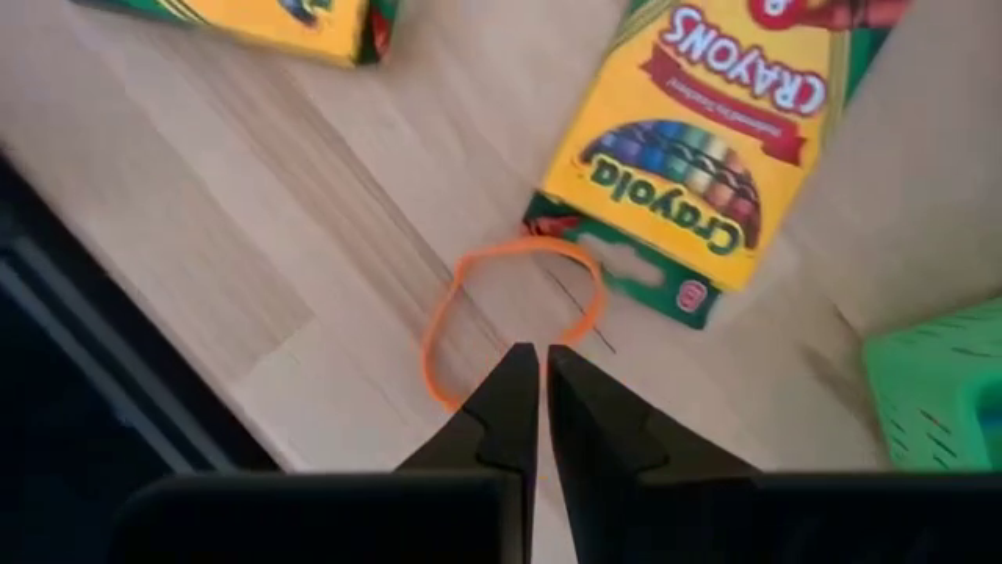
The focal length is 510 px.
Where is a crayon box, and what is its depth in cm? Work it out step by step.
Pixel: (725, 85)
Edge pixels: (608, 55), (809, 172)
Span in pixels = √((809 - 608)² + (172 - 55)²) = 233 px
Real span ≈ 7.0 cm
Depth = focal length × real span / span in pixels = 510 × 7.0 / 233 = 15.3 cm
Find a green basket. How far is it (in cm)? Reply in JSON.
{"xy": [933, 362], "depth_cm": 13.6}
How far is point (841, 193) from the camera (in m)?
0.163
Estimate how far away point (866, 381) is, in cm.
17.1
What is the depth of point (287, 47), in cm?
15.6
